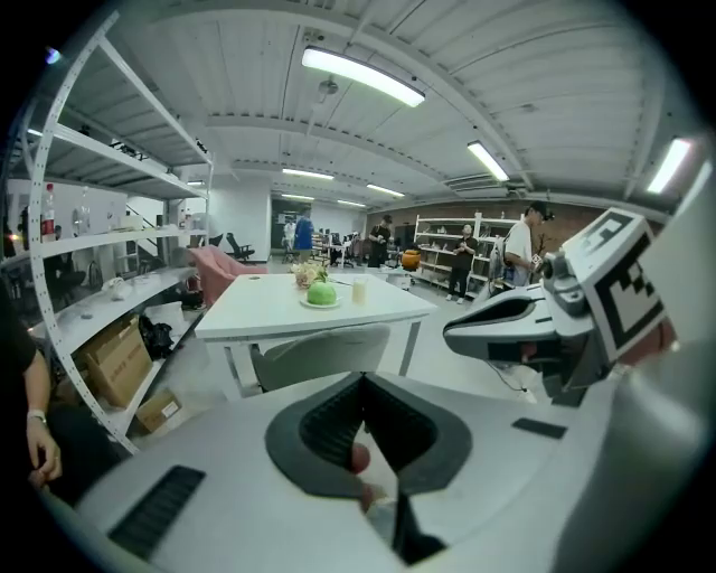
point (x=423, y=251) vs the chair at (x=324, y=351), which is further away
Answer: point (x=423, y=251)
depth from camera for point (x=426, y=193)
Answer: about 456.4 centimetres
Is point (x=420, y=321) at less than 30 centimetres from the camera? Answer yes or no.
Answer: no
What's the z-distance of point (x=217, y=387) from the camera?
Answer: about 84.7 centimetres
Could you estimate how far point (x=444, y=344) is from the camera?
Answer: about 177.4 centimetres
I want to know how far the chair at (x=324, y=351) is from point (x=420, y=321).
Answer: about 45.8 centimetres
